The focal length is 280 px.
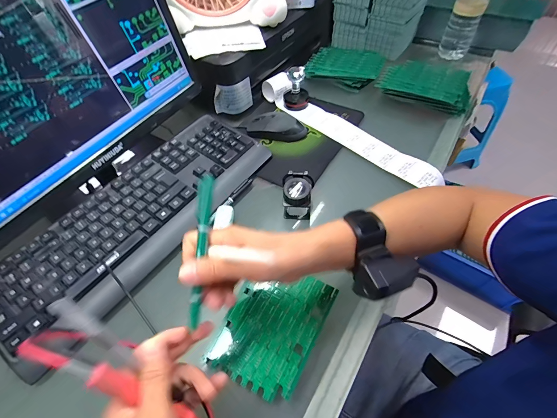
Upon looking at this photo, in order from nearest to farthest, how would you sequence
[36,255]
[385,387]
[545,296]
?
[545,296] < [36,255] < [385,387]

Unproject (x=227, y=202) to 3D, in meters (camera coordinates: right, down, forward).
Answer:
(-0.080, -0.010, 0.449)

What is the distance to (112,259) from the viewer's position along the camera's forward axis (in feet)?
1.233

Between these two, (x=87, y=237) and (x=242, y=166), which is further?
(x=242, y=166)

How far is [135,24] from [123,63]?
59mm

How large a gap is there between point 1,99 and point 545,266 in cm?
57.5

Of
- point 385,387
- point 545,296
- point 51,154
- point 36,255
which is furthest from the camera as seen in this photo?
point 51,154

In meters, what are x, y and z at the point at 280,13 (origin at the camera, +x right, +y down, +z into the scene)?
(0.004, -0.373, 0.539)

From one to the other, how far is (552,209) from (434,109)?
35.5 centimetres

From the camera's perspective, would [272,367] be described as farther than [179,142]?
No

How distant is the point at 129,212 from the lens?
0.417m

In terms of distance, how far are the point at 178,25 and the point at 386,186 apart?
0.494 meters

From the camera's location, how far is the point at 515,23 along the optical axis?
0.619 m

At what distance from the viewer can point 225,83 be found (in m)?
0.535

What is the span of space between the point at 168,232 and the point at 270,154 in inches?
8.62

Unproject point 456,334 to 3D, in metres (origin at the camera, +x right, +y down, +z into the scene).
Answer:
(0.767, 0.542, 1.220)

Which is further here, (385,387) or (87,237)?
(385,387)

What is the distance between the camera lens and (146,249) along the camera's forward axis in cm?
39.9

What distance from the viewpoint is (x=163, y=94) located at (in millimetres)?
489

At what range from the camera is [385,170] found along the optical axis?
1.570ft

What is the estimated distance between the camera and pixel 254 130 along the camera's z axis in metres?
0.543

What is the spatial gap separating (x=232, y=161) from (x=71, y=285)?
0.285 meters

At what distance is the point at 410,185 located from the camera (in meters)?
0.454
